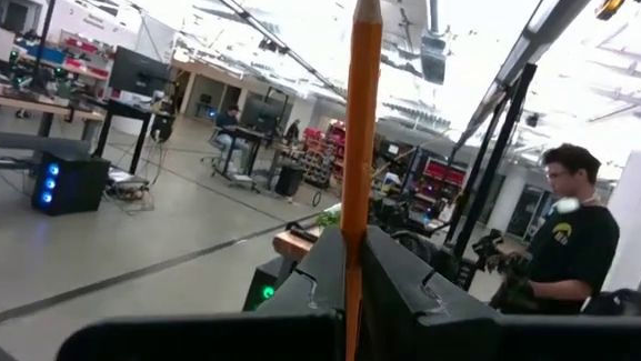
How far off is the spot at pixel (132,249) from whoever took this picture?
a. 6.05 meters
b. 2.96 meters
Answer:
b
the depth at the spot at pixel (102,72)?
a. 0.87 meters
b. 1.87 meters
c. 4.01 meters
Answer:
c
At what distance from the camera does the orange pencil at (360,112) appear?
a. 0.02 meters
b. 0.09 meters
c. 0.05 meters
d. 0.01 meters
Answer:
b
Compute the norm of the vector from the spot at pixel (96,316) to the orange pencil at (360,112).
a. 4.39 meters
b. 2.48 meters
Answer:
b
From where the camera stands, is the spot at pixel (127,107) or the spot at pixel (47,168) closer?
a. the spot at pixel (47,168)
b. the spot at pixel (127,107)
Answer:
a
